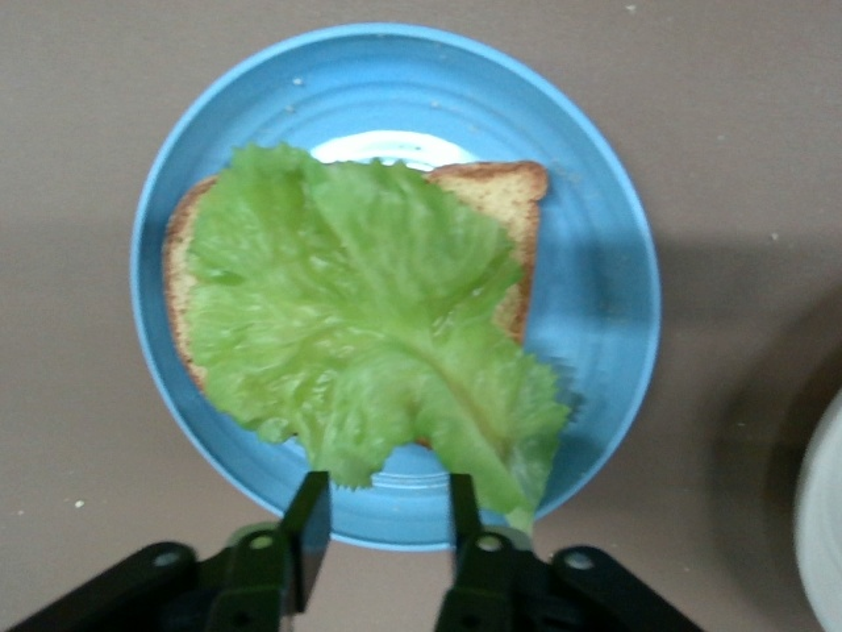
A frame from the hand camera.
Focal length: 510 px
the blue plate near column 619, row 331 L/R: Right.
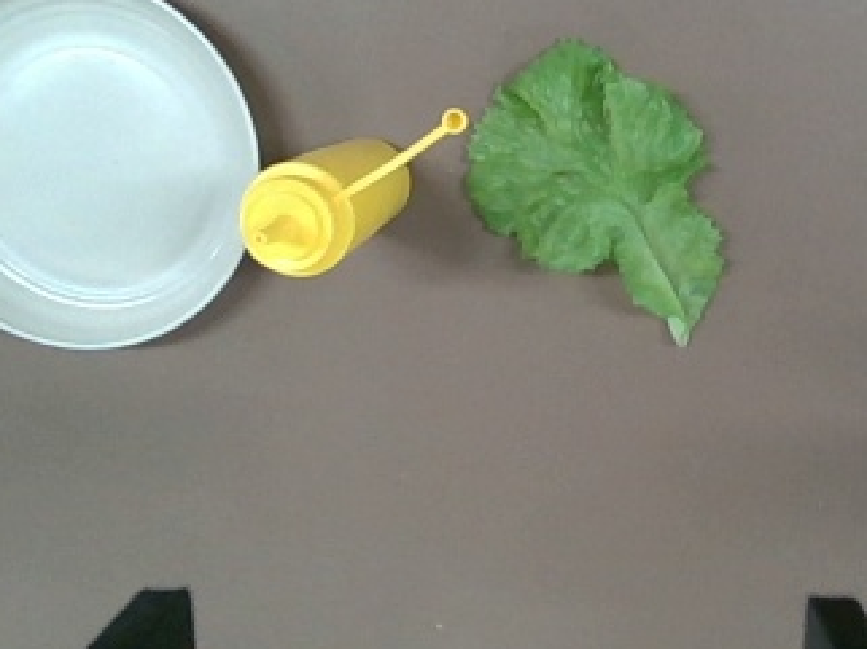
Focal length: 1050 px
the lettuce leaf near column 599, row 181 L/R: Right.
